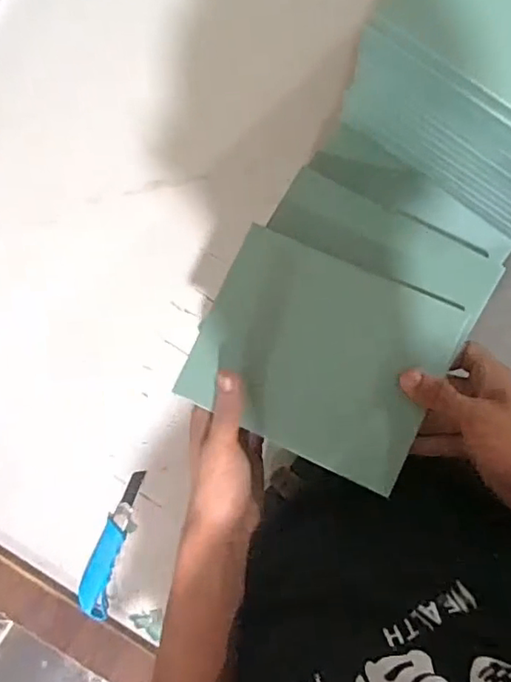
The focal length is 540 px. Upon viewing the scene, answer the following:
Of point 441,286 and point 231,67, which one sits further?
point 231,67

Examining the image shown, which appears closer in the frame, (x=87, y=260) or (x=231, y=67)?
(x=231, y=67)

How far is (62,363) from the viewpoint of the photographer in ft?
2.465

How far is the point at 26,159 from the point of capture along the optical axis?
2.345 feet

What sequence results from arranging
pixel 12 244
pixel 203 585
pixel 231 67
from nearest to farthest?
1. pixel 203 585
2. pixel 231 67
3. pixel 12 244

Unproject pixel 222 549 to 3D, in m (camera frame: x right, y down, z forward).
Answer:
(-0.025, 0.161, 0.420)

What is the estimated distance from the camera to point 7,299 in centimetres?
73.9

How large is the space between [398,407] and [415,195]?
0.186 m

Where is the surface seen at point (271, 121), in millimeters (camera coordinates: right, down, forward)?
(20, -269, 668)

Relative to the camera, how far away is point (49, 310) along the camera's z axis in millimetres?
744

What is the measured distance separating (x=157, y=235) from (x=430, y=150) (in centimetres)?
39.4

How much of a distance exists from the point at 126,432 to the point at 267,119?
43.6cm

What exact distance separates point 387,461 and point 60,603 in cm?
53.0

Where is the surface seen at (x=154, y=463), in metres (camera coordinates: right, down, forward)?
(-0.132, 0.159, 0.708)

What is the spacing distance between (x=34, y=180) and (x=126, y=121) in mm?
143

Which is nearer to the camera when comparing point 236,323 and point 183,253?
point 236,323

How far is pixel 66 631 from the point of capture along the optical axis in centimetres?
71.8

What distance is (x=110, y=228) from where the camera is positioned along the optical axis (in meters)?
0.725

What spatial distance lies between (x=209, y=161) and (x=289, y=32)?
0.565ft

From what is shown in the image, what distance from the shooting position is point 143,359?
716mm

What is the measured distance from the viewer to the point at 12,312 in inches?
29.23

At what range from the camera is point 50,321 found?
0.744m

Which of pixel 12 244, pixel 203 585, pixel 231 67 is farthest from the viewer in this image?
pixel 12 244
